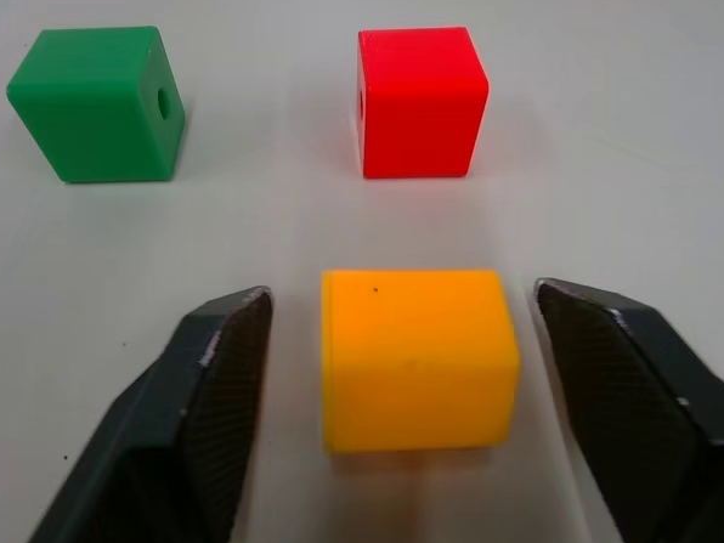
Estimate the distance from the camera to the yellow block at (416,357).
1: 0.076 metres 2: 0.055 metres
1
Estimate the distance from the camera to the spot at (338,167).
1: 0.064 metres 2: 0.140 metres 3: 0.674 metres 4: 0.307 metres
2
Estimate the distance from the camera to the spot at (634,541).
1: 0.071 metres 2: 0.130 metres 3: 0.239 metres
1
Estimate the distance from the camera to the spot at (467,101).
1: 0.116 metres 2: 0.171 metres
1
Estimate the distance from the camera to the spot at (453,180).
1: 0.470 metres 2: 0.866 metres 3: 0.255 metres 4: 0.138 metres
4
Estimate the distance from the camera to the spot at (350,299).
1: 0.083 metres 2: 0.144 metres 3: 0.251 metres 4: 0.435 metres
1
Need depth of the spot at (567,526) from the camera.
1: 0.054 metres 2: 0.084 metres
2
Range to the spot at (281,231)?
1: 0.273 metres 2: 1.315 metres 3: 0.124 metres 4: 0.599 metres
3
